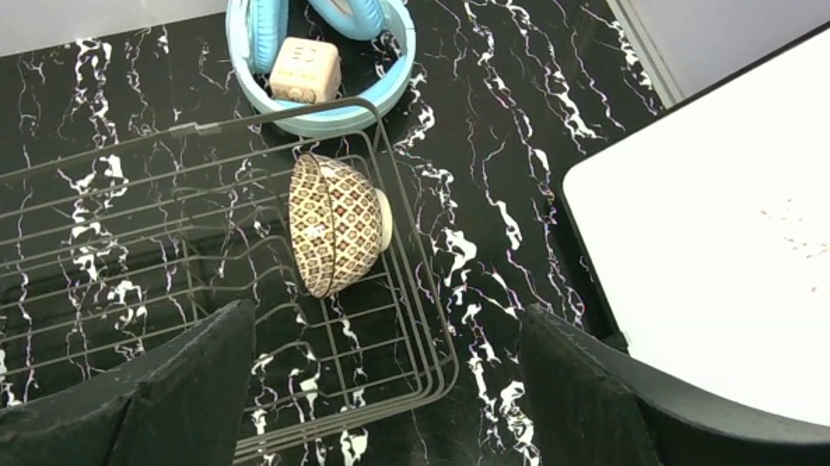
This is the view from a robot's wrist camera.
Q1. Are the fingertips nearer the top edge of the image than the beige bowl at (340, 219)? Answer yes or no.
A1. no

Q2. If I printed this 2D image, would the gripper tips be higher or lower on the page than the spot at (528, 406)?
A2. higher

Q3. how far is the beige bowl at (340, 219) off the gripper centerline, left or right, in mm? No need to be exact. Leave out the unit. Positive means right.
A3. -31

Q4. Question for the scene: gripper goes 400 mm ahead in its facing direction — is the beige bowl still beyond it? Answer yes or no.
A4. no

